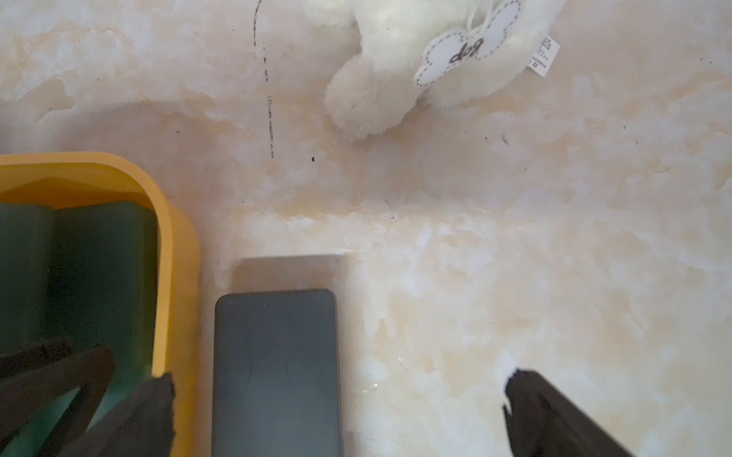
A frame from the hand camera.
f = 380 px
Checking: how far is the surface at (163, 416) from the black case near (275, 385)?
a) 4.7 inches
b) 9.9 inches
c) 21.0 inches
a)
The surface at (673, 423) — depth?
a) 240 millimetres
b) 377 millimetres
a)
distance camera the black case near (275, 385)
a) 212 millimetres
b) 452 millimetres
a)
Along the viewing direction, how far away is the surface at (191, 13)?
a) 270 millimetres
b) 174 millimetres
a)
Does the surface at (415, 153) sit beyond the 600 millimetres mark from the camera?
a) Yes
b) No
b)
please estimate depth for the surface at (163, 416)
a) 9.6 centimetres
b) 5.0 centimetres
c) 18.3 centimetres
a)
